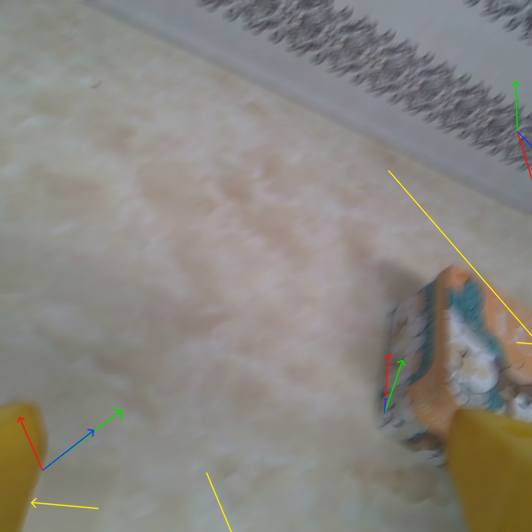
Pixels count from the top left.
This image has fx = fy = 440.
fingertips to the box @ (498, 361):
27.5 cm
